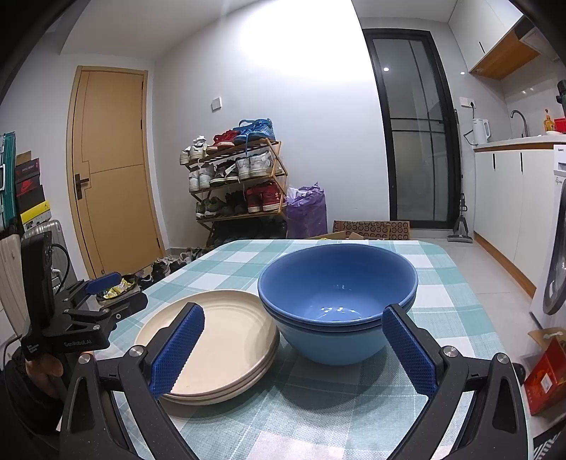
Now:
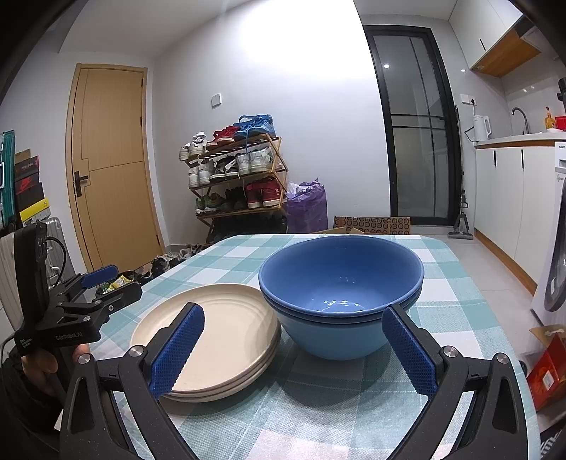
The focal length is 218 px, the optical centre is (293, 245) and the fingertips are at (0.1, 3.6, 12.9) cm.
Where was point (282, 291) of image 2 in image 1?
[281, 299]
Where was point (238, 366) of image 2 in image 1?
[238, 370]
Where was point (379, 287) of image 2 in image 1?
[375, 293]
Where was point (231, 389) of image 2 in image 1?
[231, 392]
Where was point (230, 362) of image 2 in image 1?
[231, 366]
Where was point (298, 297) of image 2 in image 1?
[295, 304]
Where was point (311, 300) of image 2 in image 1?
[309, 307]
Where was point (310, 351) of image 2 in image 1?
[308, 356]
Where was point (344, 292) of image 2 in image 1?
[340, 299]
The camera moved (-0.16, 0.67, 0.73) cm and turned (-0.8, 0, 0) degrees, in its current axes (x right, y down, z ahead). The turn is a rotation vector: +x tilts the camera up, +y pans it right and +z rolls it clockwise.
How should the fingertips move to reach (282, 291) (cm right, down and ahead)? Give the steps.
In image 1: (281, 299)
Lens distortion: small
Corrected for the turn = (281, 299) rotated by (0.8, 0, 0) degrees = (281, 296)
Parallax in y = 296 − 291 = 5 px, too small to triangulate
Estimated depth ≈ 24.9 cm
Right of the camera ≈ -1.2 cm
Down from the camera ≈ 5.4 cm
From the fingertips = (right, down, depth) − fingertips = (-1.2, 5.4, 24.9) − (0.1, 3.6, 12.9) = (-1.3, 1.8, 12.0) cm
Between the fingers? no
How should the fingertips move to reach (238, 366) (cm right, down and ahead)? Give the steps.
In image 1: (238, 370)
Lens distortion: too large to triangulate
Estimated depth ≈ 19.8 cm
Right of the camera ≈ -5.8 cm
Down from the camera ≈ 12.7 cm
From the fingertips = (right, down, depth) − fingertips = (-5.8, 12.7, 19.8) − (0.1, 3.6, 12.9) = (-5.9, 9.1, 6.9) cm
Between the fingers? no
